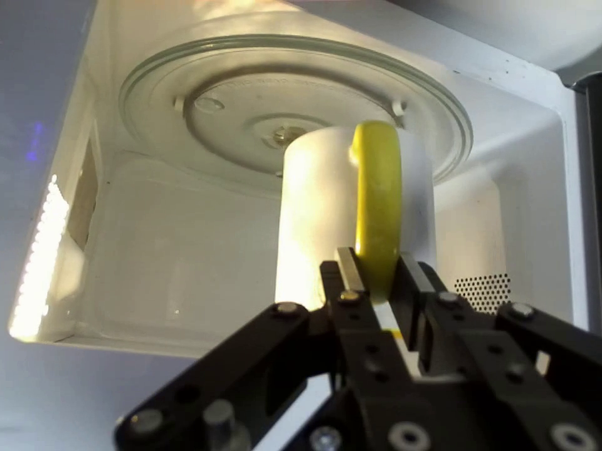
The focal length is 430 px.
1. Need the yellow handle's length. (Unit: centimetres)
Roughly 7 centimetres.
